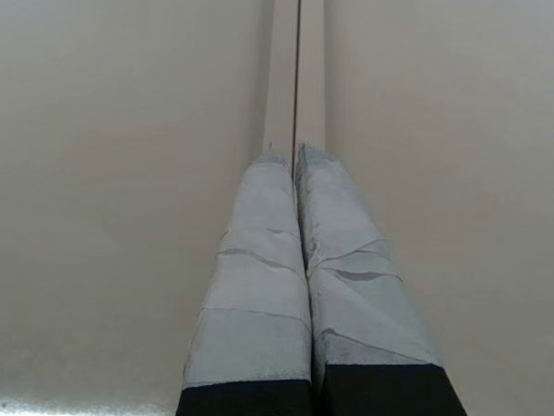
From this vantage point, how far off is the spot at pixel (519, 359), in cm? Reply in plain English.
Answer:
About 24.7cm.
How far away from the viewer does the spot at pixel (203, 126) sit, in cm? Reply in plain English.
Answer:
Roughly 32.2cm from the viewpoint.
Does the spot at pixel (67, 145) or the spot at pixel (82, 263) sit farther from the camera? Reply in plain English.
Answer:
The spot at pixel (67, 145) sits farther back.
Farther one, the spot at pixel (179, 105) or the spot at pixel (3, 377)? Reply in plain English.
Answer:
The more distant is the spot at pixel (179, 105).
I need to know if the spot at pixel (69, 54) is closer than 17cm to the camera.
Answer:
Nope
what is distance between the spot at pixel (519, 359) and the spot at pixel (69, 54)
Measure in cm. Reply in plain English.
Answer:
Just about 29.1cm.
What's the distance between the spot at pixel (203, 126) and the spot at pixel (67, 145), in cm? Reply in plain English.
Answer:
Just about 7.2cm.
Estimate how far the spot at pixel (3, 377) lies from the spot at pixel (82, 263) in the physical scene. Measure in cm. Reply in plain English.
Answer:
Best guess: 5.8cm.
